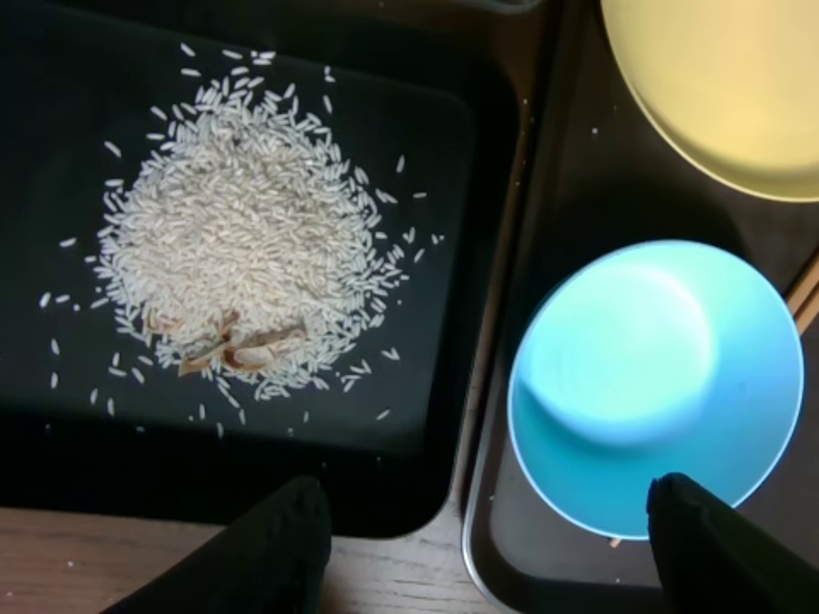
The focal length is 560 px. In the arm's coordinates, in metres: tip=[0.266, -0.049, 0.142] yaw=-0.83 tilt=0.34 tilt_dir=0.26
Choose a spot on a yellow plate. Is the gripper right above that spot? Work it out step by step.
Yellow plate: at (801, 92)
Going straight down, the gripper lands at: (426, 332)
Error right in the image ≈ 0.169 m
Error up in the image ≈ 0.107 m
Image right, in the arm's axes = (cos(yaw), sin(yaw)) = (cos(-0.83), sin(-0.83)) = (0.675, -0.738)
Image up, in the arm's axes = (-sin(yaw), cos(yaw)) = (0.738, 0.675)
Move = error right · image right + error up · image up = 0.169 · (0.675, -0.738) + 0.107 · (0.738, 0.675) = (0.193, -0.052) m
New position = tip + move = (0.266, -0.049) + (0.193, -0.052) = (0.459, -0.101) m
Length of the move = √(0.193² + (-0.052)²) = 0.200 m
Lined up (within 0.02 m)? 0.200 ≥ 0.02, so no
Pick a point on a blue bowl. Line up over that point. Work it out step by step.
Blue bowl: at (657, 391)
Going straight down, the gripper lands at: (426, 332)
Error right in the image ≈ 0.109 m
Error up in the image ≈ -0.031 m
Image right, in the arm's axes = (cos(yaw), sin(yaw)) = (cos(-0.83), sin(-0.83)) = (0.675, -0.738)
Image up, in the arm's axes = (-sin(yaw), cos(yaw)) = (0.738, 0.675)
Move = error right · image right + error up · image up = 0.109 · (0.675, -0.738) + (-0.031) · (0.738, 0.675) = (0.051, -0.101) m
New position = tip + move = (0.266, -0.049) + (0.051, -0.101) = (0.317, -0.150) m
Length of the move = √(0.051² + (-0.101)²) = 0.113 m
Lined up before the move (within 0.02 m)? 0.113 ≥ 0.02, so no
